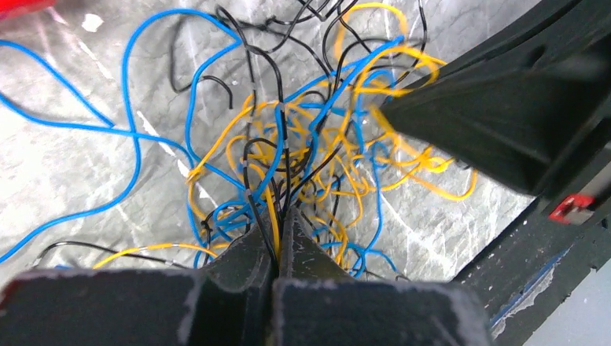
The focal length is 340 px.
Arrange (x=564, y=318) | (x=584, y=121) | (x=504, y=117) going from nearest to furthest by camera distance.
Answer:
(x=584, y=121) → (x=504, y=117) → (x=564, y=318)

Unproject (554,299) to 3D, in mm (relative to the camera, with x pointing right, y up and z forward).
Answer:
(229, -116, 312)

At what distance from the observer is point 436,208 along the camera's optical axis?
0.232 m

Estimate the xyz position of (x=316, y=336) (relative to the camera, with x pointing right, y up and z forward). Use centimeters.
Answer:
(0.1, -1.5, 3.0)

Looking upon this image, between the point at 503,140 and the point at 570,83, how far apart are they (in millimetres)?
31

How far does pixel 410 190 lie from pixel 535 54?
11.7cm

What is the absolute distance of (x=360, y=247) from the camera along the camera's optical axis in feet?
0.696

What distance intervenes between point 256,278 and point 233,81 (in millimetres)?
111

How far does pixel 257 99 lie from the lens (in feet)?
0.542

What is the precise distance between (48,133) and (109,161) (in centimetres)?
2.5

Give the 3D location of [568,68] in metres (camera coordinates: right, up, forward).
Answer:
(0.082, 0.033, 0.107)

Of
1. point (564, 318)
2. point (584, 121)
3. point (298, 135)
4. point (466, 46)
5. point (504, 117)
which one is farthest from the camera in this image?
point (564, 318)

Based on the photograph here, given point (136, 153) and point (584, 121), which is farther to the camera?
point (136, 153)

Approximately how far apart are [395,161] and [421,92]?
0.062 meters

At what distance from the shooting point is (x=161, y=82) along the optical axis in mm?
146

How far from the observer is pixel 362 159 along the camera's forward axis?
0.645 ft

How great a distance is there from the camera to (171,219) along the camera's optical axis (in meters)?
0.162

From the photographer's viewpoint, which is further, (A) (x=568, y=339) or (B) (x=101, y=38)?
(A) (x=568, y=339)

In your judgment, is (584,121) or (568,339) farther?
(568,339)

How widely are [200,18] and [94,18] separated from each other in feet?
0.135

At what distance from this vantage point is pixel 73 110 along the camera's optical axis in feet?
0.445

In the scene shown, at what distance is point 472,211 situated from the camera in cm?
24.7

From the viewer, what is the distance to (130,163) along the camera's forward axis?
5.86 inches
